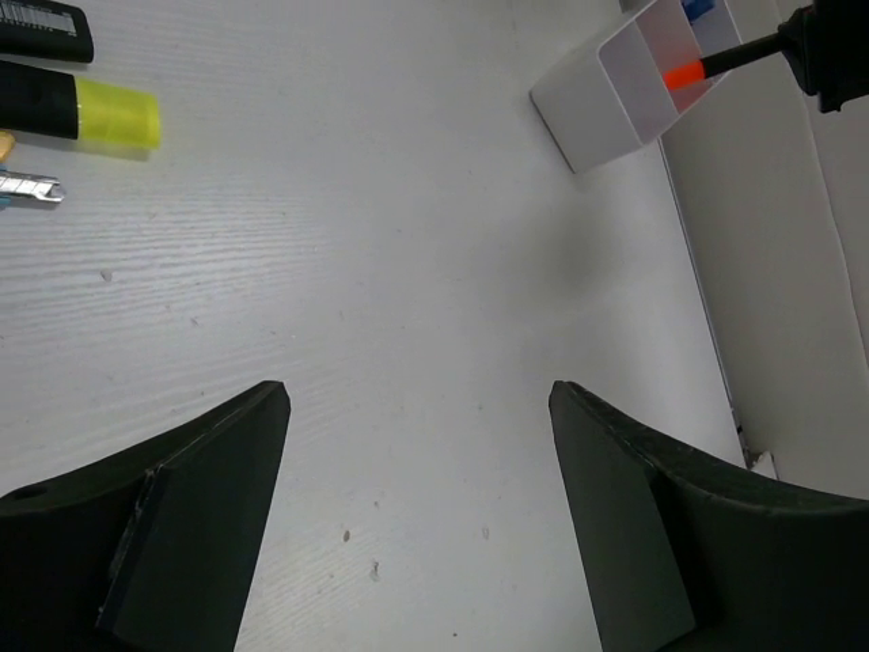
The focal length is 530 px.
Is the target, the yellow-ended highlighter at <84, 110>, left or right of where the fingers are?
(A) left
(B) right
(A)
How far ahead of your fingertips is the yellow-ended highlighter at <84, 110>, counting only the way the gripper faces?
(A) 7.2 in
(B) 5.1 in
(C) 3.6 in
(B)
